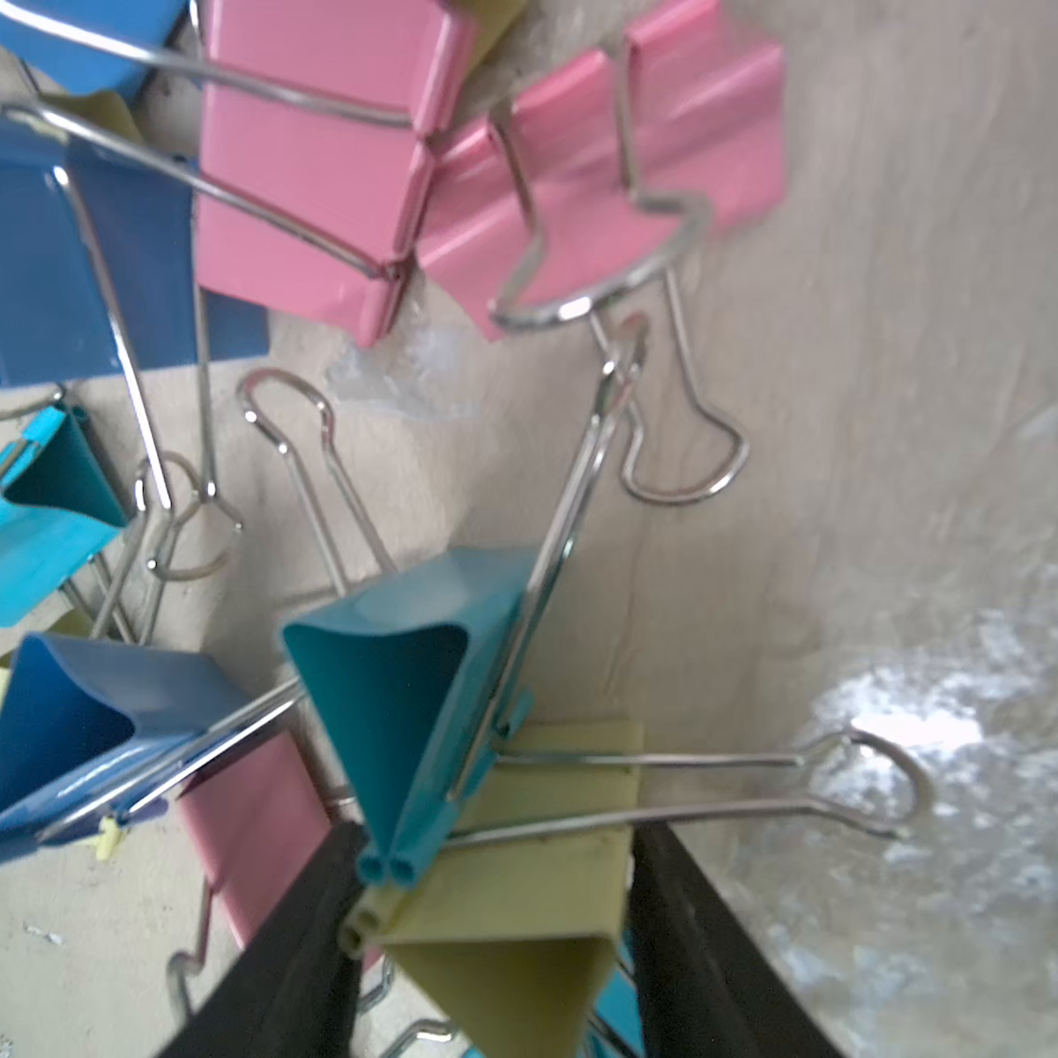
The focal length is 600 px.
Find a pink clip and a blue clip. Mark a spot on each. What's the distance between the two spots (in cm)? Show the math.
Pink clip: pixel (383, 53), depth ~ 8.5 cm
Blue clip: pixel (54, 765), depth ~ 9.8 cm
Gap in the image plane ~ 11.5 cm
Depth gap = 9.8 - 8.5 = 1.3 cm
Total distance = sqrt(gap in the image plane**2 + depth gap**2) = sqrt(11.5**2 + 1.3**2) = 11.6 cm
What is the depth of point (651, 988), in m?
0.086
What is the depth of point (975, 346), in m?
0.089
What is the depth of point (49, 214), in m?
0.086
